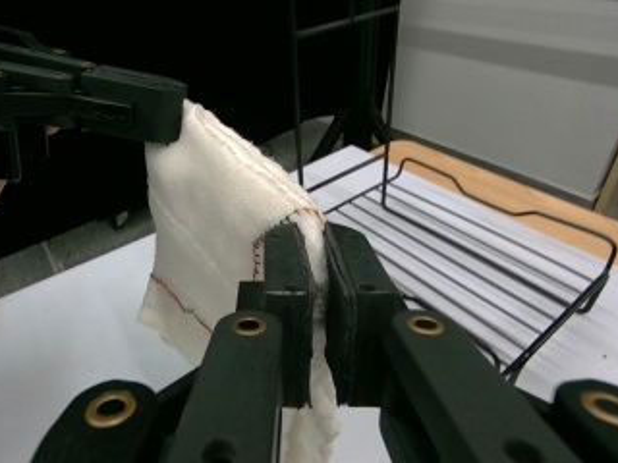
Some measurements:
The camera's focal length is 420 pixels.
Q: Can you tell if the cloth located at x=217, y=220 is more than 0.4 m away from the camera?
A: No.
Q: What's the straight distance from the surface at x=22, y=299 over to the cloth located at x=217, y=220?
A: Approx. 0.303 m.
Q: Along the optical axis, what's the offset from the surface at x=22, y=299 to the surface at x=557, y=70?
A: Approx. 0.910 m.
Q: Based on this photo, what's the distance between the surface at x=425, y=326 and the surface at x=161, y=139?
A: Approx. 0.141 m.
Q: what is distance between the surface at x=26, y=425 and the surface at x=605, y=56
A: Approx. 1.451 m.
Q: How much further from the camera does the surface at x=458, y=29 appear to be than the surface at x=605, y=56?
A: Approx. 0.259 m.
